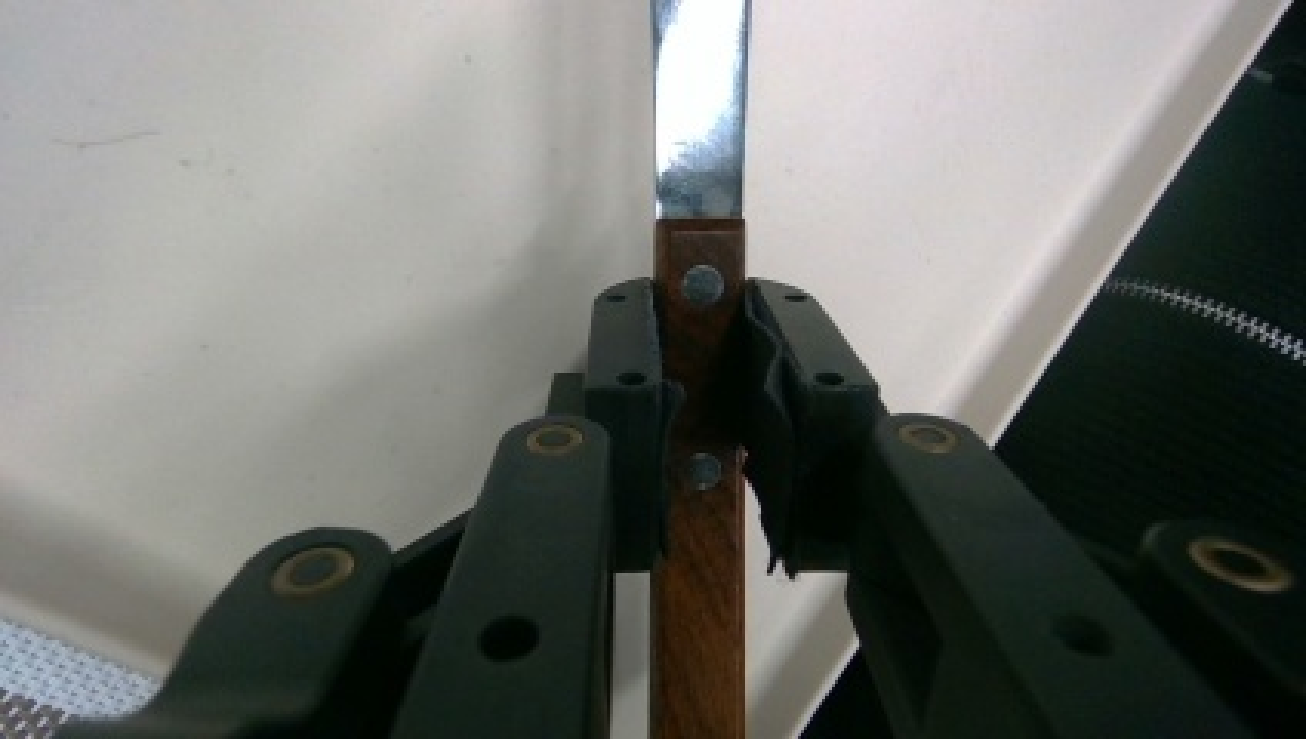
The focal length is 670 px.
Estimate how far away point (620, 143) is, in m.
0.117
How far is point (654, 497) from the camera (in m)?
0.083
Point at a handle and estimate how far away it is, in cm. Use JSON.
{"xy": [700, 509], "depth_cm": 10.5}
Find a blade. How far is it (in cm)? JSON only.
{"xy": [700, 106], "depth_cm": 9.4}
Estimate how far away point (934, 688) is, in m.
0.060
